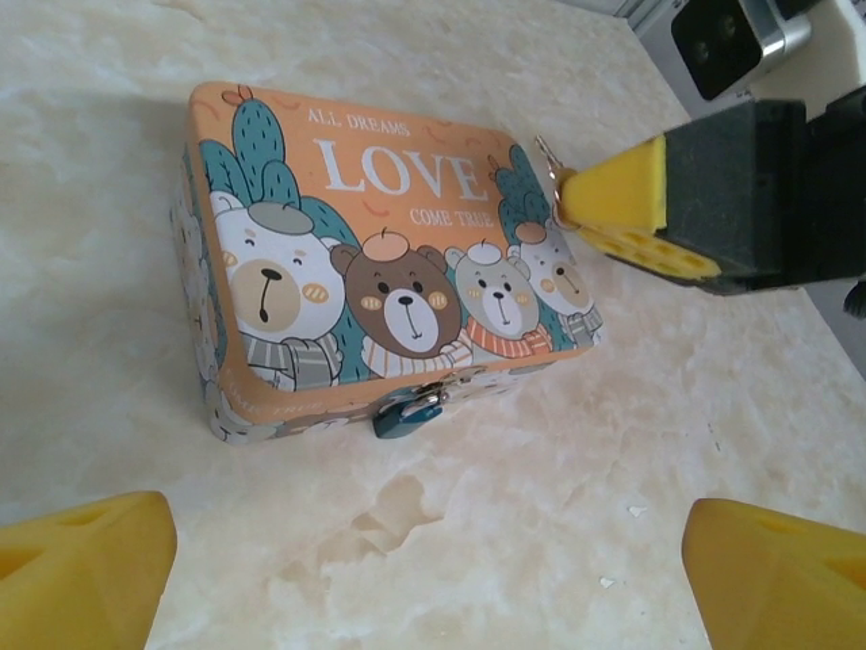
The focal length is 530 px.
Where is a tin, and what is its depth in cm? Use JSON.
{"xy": [394, 230], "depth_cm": 21.7}
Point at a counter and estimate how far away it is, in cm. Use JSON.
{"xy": [541, 530], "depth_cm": 27.8}
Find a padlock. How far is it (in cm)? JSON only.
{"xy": [407, 410], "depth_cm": 23.3}
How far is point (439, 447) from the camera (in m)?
0.27
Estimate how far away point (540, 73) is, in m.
0.51
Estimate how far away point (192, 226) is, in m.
0.21
